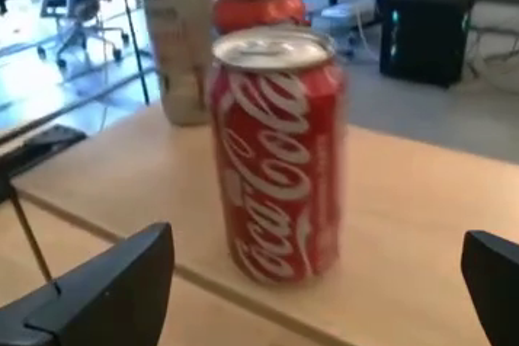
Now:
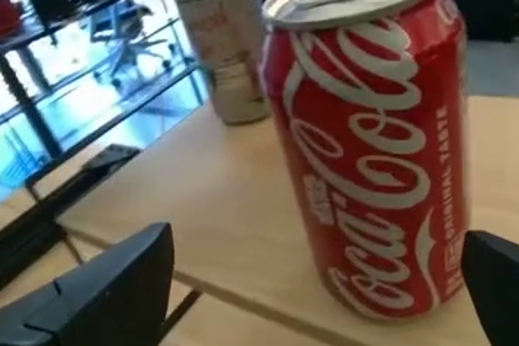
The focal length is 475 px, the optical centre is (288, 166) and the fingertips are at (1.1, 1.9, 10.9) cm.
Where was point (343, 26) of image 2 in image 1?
[263, 73]
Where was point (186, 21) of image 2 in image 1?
[151, 30]
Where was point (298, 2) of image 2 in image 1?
[238, 49]
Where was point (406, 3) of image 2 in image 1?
[305, 65]
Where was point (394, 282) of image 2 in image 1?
[280, 254]
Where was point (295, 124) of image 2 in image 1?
[226, 132]
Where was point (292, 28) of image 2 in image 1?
[231, 68]
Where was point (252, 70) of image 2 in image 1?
[201, 83]
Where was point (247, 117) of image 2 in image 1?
[192, 120]
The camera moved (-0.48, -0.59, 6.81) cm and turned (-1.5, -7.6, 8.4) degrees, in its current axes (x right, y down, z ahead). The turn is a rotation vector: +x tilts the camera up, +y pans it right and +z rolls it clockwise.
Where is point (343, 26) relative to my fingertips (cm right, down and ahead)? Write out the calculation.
Same point in image 1: (263, 73)
Lens distortion: small
Corrected for the turn = (263, 73) rotated by (1.5, 7.6, -8.4) degrees = (312, 60)
Parallax in y = 60 - 26 = 34 px
Pixels from centre = 60 - 166 = -106 px
Depth = (focal length · move down - pixels from centre · move ahead) / parallax = (475 · (-0.59) - (-106) · 6.81) / 34 = (-280.25 - (-721.86)) / 34 = 441.61 / 34 = 13.0 cm
Right of the camera = (x - centre x) · depth / focal length = (343 - 288) · 13.0 / 475 = 1.5 cm
Down from the camera = (y - centre y) · depth / focal length = (26 - 166) · 13.0 / 475 = -3.8 cm
From the fingertips = (right, down, depth) - fingertips = (1.5, -3.8, 13.0) - (1.1, 1.9, 10.9) = (0.4, -5.7, 2.1) cm
Between the fingers? no
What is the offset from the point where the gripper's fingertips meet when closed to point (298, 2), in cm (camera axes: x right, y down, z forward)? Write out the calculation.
Same point in image 1: (238, 49)
Lens distortion: small
Corrected for the turn = (238, 49) rotated by (1.5, 7.6, -8.4) degrees = (283, 41)
Parallax in y = 41 - 2 = 39 px
Pixels from centre = 41 - 166 = -125 px
Depth = (focal length · move down - pixels from centre · move ahead) / parallax = (475 · (-0.59) - (-125) · 6.81) / 39 = (-280.25 - (-851.25)) / 39 = 571 / 39 = 14.6 cm
Right of the camera = (x - centre x) · depth / focal length = (298 - 288) · 14.6 / 475 = 0.3 cm
Down from the camera = (y - centre y) · depth / focal length = (2 - 166) · 14.6 / 475 = -5.0 cm
From the fingertips = (right, down, depth) - fingertips = (0.3, -5.0, 14.6) - (1.1, 1.9, 10.9) = (-0.8, -6.9, 3.7) cm
Between the fingers? no
